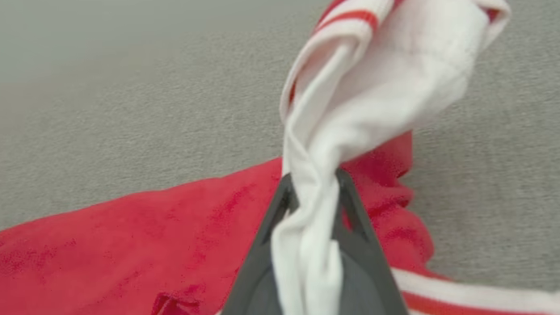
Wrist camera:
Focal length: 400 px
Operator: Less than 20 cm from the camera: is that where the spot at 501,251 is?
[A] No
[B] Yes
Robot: B
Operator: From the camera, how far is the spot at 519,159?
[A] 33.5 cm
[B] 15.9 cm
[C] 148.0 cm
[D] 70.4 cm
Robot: B
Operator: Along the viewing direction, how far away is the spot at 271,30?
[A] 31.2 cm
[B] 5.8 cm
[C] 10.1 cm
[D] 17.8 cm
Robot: A
